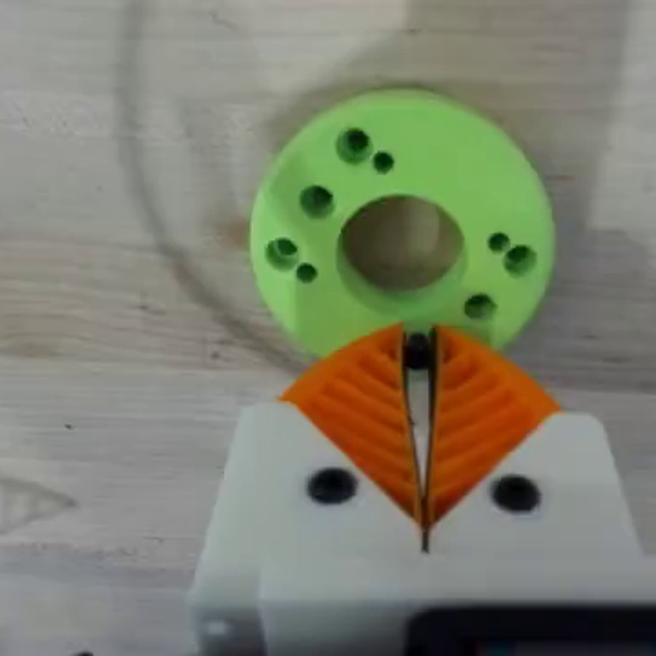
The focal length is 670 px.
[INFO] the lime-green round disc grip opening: 91 millimeters
